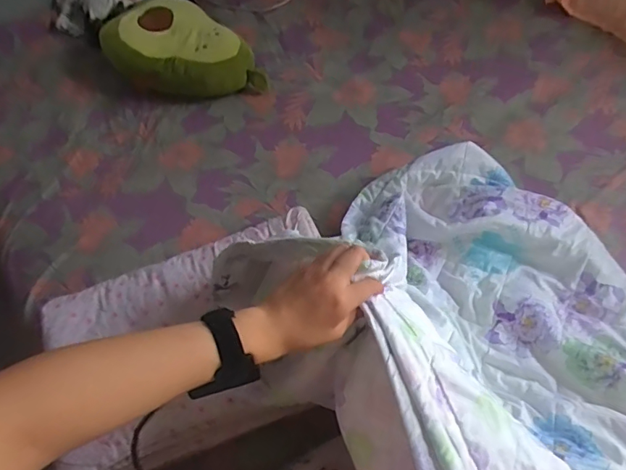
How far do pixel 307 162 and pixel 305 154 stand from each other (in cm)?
2.0

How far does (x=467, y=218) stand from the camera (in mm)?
799

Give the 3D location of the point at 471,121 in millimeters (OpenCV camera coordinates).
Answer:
(341, -244, 1021)

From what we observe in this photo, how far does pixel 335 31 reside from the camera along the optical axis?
1194mm

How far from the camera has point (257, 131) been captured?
3.425 ft

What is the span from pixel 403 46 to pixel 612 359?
0.83m

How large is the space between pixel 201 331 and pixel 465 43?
1.03 metres

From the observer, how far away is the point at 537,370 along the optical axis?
2.228 feet

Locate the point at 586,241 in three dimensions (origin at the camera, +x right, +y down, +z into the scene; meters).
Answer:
(0.446, 0.010, 0.760)

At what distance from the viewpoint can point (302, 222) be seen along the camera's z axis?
2.669ft

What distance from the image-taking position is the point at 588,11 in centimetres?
112.8

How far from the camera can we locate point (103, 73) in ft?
3.66

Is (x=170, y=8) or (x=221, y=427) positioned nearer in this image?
(x=221, y=427)

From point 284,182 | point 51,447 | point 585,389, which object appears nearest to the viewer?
point 51,447

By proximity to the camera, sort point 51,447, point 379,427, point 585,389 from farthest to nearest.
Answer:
1. point 585,389
2. point 379,427
3. point 51,447

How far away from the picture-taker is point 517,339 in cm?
71.3

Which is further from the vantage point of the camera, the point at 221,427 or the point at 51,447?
the point at 221,427

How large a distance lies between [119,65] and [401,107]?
62.4 cm

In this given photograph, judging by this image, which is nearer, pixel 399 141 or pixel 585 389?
pixel 585 389

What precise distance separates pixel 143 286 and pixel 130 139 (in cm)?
42.4

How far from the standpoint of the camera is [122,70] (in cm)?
107.0

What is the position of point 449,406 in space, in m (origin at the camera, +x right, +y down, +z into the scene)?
(0.129, 0.162, 0.437)

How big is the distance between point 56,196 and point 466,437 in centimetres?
90.8
